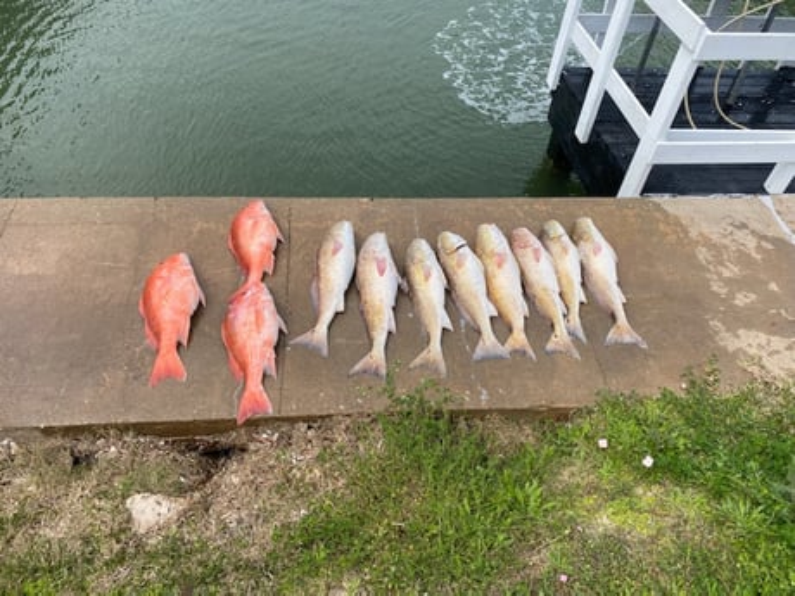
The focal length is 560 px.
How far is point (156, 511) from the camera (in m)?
3.061
